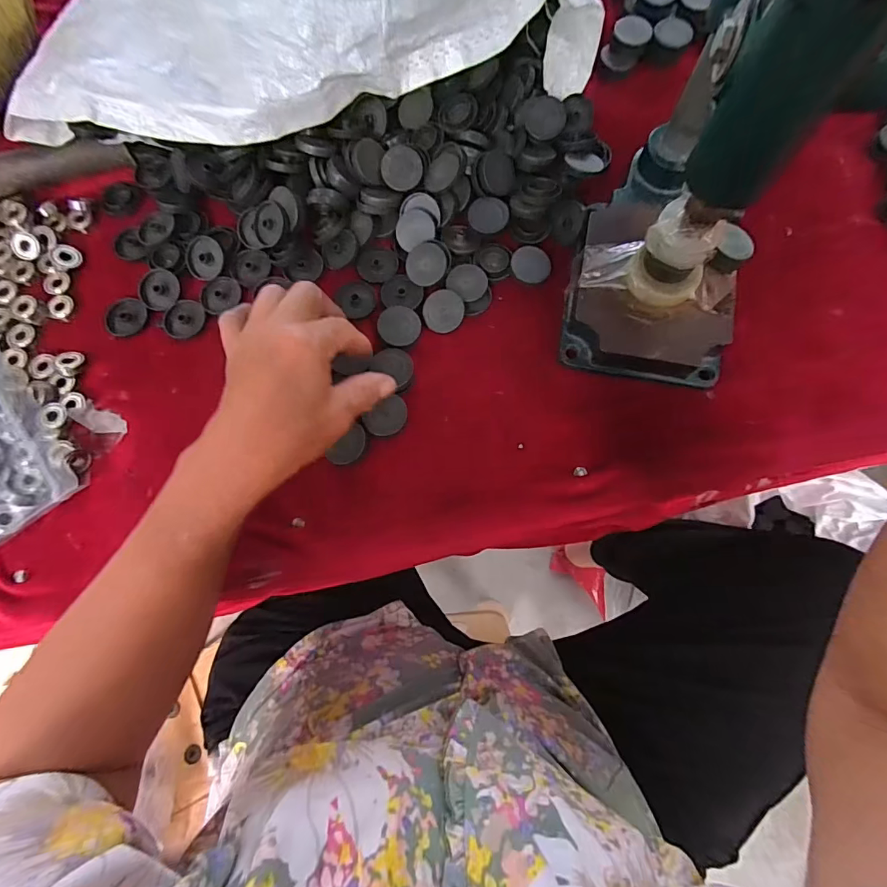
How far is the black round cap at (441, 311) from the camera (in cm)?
35.4
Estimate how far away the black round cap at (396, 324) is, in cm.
35.0
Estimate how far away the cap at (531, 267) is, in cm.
36.1
